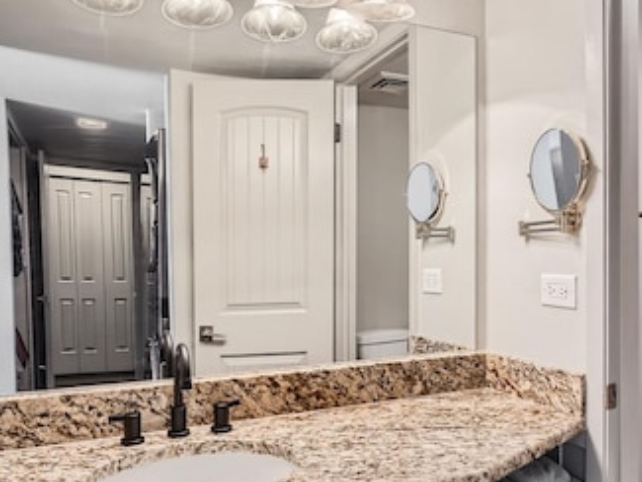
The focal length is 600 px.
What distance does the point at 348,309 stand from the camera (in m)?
1.75

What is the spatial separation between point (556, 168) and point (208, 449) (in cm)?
111

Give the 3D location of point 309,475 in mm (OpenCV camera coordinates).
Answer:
(-20, 442, 1127)

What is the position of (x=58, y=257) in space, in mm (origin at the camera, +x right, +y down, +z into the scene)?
(-614, 41, 1447)

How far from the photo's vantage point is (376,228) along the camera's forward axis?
1.80 meters

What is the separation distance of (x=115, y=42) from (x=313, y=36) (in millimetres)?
530

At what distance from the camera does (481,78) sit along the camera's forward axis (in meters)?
1.88

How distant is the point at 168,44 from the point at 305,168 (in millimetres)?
470

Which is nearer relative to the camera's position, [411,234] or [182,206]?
[182,206]

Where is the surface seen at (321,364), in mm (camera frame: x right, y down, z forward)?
(4, 345, 1671)

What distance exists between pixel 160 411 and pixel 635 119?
139 centimetres

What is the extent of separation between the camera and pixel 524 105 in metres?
1.71

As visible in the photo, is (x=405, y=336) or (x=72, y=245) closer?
(x=72, y=245)

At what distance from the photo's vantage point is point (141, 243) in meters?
1.50

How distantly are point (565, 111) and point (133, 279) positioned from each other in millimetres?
1194

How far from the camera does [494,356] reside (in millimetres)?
1807

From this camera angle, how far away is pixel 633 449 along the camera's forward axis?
1.51 metres

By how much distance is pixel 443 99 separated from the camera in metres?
1.86

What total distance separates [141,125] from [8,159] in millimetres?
303

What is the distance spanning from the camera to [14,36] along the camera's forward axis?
142 centimetres
